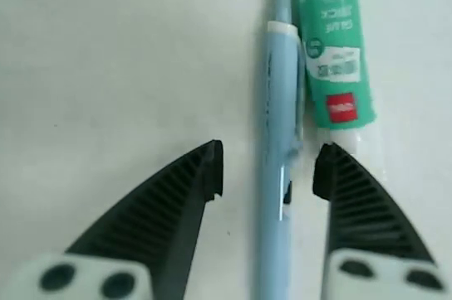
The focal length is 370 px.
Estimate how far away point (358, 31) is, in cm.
12.7
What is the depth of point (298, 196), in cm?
15.0
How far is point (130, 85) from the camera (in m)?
0.14
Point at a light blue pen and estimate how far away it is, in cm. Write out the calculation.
Location: (285, 64)
Opposite edges: (262, 144), (299, 146)
Size in pixels = √((299 - 262)² + (146 - 144)²) = 37 px
Real size ≈ 1.4 cm
Depth = focal length · real size / size in pixels = 370 · 1.4 / 37 = 14.0 cm
